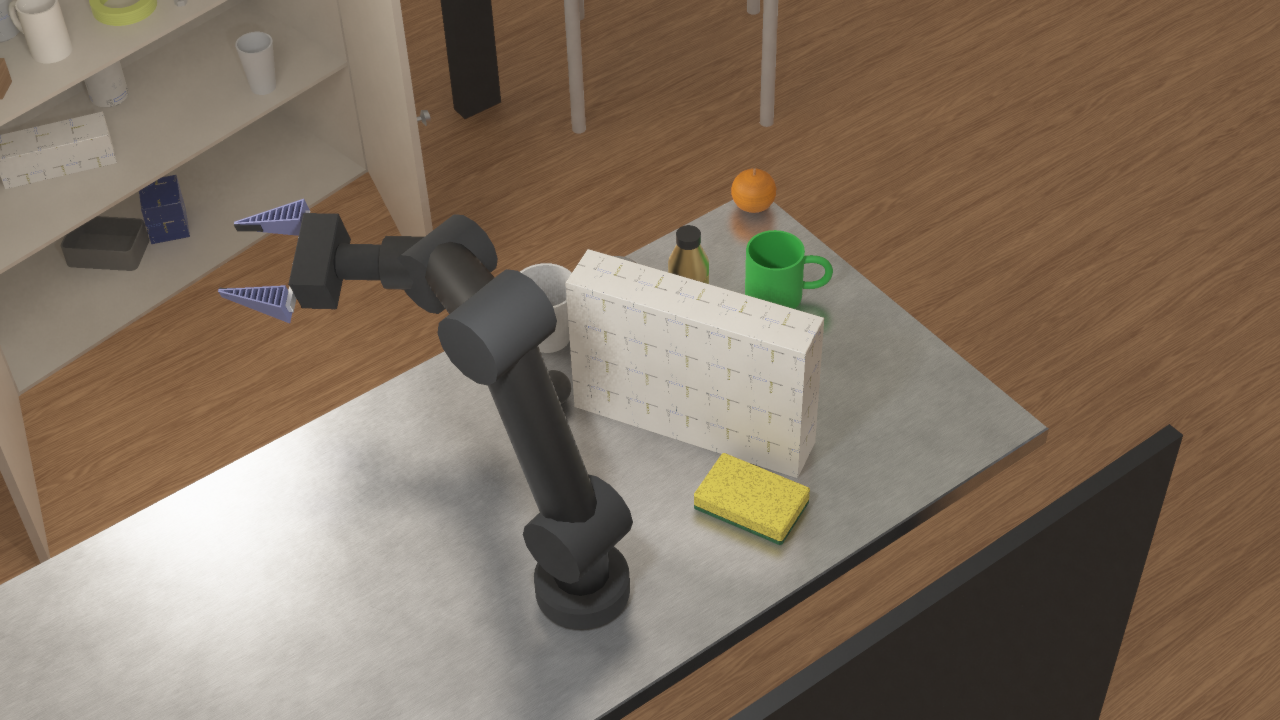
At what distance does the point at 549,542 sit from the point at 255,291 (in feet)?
1.551

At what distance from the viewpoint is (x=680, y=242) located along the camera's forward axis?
216.4 centimetres

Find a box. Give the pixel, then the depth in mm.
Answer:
[694,361], 2037 mm

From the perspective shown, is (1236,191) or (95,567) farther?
(1236,191)

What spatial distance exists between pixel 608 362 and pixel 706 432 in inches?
5.55

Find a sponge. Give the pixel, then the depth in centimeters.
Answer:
[751, 498], 205.2 centimeters

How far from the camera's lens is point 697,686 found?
2758 mm

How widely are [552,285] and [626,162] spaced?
4.539ft

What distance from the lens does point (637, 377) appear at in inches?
82.63

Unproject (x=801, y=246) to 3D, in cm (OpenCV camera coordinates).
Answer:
(20.1, -14.1, 226.1)

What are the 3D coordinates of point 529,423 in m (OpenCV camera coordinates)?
(-0.110, 0.063, 1.805)

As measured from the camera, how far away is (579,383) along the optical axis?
2152 millimetres

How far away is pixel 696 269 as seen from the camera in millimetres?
2185

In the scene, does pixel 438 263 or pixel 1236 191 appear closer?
pixel 438 263

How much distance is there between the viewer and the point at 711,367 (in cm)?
203.2

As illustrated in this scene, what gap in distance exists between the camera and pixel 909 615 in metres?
1.811

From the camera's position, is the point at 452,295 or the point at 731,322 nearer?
the point at 452,295

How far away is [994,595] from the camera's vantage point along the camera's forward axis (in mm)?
1905

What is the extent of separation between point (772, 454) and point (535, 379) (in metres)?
0.408
